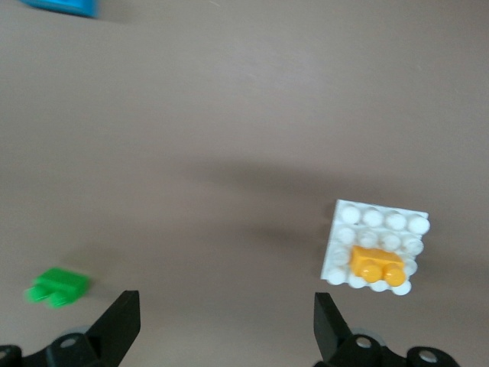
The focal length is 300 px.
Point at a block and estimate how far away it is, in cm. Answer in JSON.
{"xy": [377, 264], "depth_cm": 39.4}
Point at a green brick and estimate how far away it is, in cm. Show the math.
Pixel: (57, 284)
Endpoints: (52, 307), (63, 269)
Apparent size = √((63 - 52)² + (307 - 269)²) = 40 px
True size ≈ 6.1 cm
Distance = focal length · true size / apparent size = 300 · 6.1 / 40 = 45.8 cm
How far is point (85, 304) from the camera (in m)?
0.50
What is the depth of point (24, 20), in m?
0.40
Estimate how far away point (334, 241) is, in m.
0.43
